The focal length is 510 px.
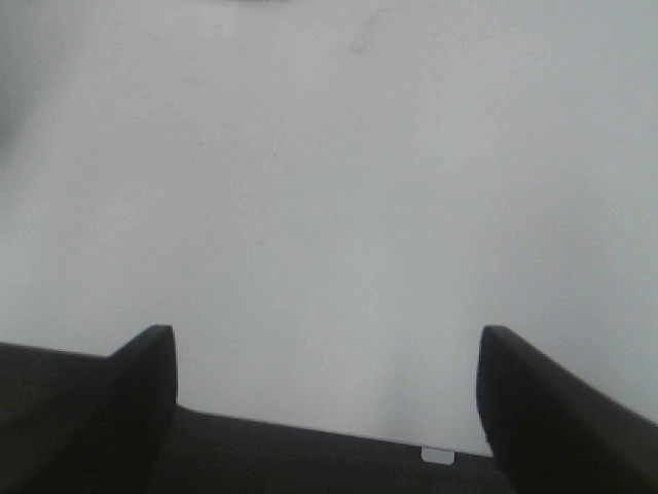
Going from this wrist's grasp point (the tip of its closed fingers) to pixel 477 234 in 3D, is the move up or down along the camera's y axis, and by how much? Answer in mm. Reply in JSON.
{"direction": "up", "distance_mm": 27}

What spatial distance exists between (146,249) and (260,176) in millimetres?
98

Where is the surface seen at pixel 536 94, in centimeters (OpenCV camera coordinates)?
(16.8, -10.8, 42.1)

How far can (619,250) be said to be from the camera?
36.2 cm

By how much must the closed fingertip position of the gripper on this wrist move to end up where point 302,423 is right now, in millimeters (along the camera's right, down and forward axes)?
(-16, 89, 197)

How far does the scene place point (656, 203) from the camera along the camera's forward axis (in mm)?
377

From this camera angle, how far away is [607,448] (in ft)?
0.238

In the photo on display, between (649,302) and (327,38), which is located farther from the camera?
(327,38)

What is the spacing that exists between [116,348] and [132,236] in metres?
0.080

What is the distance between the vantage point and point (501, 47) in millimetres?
441

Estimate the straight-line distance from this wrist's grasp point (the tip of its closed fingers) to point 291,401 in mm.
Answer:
218

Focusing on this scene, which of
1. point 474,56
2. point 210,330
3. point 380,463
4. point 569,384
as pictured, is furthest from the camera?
point 474,56

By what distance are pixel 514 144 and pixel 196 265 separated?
257 millimetres

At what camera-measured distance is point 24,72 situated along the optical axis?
437 mm

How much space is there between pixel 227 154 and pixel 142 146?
6.8cm

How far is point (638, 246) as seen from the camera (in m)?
0.363

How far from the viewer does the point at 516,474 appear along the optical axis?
0.335 ft

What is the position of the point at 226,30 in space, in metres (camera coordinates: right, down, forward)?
(-0.090, -0.173, 0.454)

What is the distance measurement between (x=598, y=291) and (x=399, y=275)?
5.26 inches

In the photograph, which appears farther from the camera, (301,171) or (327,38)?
(327,38)

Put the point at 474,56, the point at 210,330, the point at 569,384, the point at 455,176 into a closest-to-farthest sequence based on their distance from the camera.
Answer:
the point at 569,384, the point at 210,330, the point at 455,176, the point at 474,56

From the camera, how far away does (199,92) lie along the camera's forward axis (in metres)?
0.427

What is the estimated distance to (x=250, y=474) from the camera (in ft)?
0.997

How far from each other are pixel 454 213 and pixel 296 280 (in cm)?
12.5

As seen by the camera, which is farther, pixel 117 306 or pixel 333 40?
pixel 333 40

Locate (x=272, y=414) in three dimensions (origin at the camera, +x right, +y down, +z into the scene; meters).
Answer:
(-0.035, 0.116, 0.320)

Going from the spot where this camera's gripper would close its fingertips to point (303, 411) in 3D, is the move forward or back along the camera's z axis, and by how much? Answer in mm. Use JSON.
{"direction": "forward", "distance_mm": 200}
